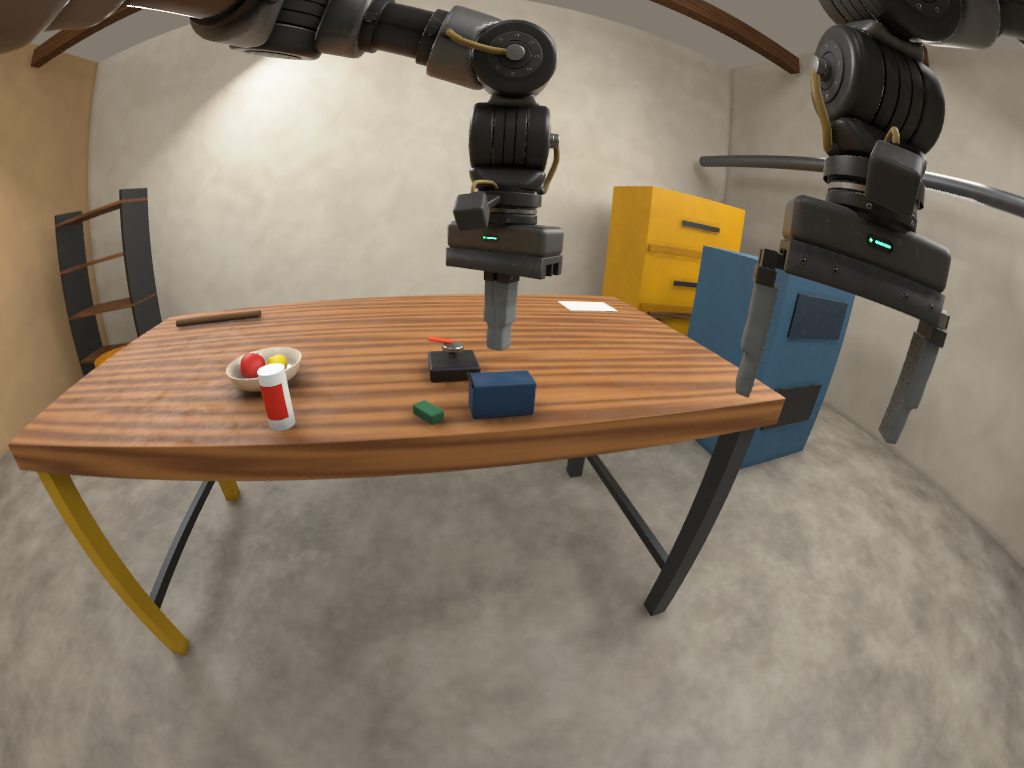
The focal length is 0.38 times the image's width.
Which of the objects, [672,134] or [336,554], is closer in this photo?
[336,554]

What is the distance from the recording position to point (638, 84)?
2889 millimetres

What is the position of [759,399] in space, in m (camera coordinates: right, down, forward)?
(0.541, 0.034, 0.732)

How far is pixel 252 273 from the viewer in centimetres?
285.8

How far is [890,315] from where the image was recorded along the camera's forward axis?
6.438ft

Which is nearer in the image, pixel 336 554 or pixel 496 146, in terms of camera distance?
pixel 496 146

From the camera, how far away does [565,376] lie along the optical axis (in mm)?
775

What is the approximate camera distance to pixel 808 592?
3.598ft

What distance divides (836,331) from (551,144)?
2.20m

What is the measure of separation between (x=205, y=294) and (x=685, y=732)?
4346mm

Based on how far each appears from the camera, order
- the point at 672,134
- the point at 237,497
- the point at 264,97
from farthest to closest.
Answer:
the point at 672,134 > the point at 264,97 > the point at 237,497

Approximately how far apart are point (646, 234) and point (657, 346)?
6.458 ft

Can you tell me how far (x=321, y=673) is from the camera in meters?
0.83

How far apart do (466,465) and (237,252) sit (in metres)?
3.45

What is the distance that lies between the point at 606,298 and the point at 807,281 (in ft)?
3.42

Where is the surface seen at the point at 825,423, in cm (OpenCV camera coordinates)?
(248.5, 31.3, 237.7)

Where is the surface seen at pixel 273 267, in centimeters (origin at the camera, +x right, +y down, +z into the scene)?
(-211.3, -103.2, 289.7)

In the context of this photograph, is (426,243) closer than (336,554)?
No

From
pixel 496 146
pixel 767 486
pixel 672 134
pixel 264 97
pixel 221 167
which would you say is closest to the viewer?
pixel 496 146

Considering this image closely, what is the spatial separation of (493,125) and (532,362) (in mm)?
571

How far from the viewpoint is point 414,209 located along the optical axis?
3.03m

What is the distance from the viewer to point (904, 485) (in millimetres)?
1619

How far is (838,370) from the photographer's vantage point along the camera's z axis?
8.281ft
